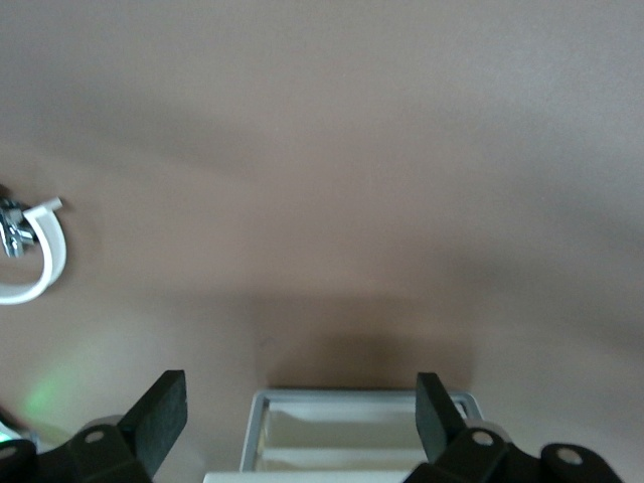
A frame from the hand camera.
Q: To line the hand up with the white curved clip at <41, 216>, how far left or right, and how far up or down? A rough figure will do. Reply in plain English.
A: 27 cm left and 7 cm up should do it.
Q: What's the approach-axis offset to the white curved clip at <41, 216> from the fingertips? A rough figure will do. Reply in plain English.
A: 23 cm along the approach axis.
